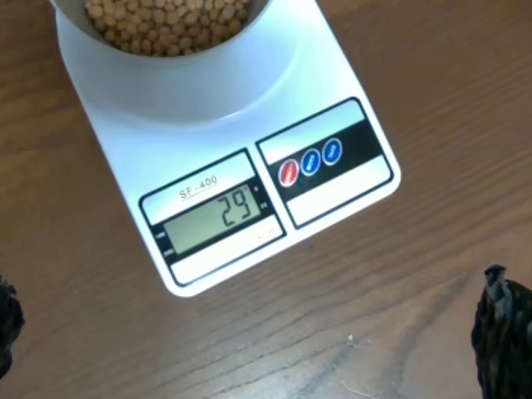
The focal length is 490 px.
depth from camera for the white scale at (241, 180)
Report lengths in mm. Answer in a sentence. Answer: The camera sees the white scale at (241, 180) at a depth of 281 millimeters.
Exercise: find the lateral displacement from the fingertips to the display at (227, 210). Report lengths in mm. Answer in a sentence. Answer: The horizontal offset in the image from the tool tip to the display at (227, 210) is 12 millimeters to the left.
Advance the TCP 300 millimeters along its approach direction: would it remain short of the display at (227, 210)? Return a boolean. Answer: False
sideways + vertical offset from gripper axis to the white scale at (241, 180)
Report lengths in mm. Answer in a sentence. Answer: To line the gripper up with the white scale at (241, 180) in its own frame, it should move 5 millimeters to the left and 75 millimeters down.
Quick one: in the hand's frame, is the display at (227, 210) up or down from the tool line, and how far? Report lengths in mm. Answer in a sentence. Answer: In gripper coordinates, the vertical correction needed to align with the display at (227, 210) is 90 millimeters down.
